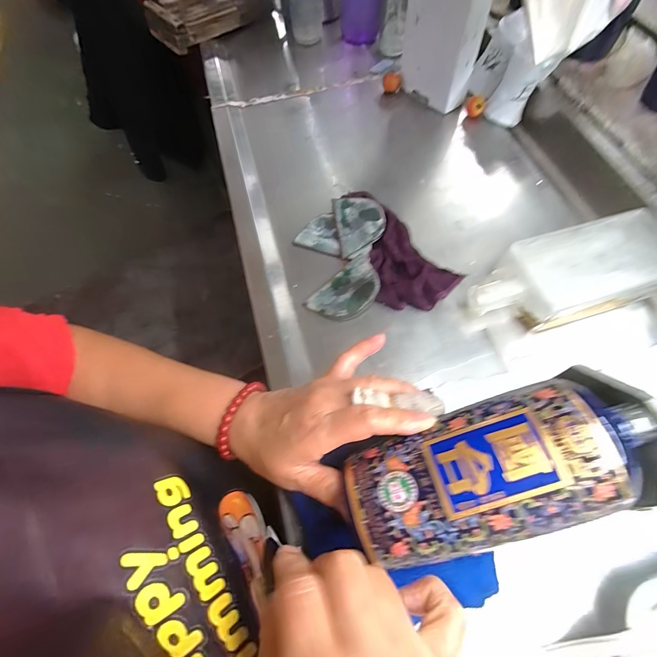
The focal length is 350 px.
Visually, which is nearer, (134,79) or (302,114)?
(302,114)

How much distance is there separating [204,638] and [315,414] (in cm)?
12.8

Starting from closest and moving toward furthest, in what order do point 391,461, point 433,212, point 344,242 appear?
point 391,461, point 344,242, point 433,212

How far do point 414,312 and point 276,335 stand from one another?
60.6 cm

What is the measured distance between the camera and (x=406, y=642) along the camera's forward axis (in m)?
0.158

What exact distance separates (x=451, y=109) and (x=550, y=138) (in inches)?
6.17

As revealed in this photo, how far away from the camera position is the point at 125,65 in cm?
109.1

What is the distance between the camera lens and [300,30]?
0.654 metres

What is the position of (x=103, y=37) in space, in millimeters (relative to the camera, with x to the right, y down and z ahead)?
(-658, -851, 1062)

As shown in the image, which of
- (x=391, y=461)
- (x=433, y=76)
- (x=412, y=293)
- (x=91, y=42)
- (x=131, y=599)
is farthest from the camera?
(x=91, y=42)

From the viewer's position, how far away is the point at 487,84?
21.40 inches

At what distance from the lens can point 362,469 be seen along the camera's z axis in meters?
0.229

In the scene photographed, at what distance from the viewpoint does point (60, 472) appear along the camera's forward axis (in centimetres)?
18.5

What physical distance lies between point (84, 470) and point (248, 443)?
98mm

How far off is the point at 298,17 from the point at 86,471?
77.5 cm

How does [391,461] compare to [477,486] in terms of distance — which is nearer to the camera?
[477,486]

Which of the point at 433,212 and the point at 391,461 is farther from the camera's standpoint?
the point at 433,212

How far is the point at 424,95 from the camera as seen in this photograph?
55.9cm

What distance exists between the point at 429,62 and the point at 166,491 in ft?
2.083

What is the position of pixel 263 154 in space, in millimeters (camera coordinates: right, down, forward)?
(-119, -320, 657)

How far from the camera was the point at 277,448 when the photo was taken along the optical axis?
24.2cm

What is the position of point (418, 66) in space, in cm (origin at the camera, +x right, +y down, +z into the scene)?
(13.9, -40.0, 54.0)

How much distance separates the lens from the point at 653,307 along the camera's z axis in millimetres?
441
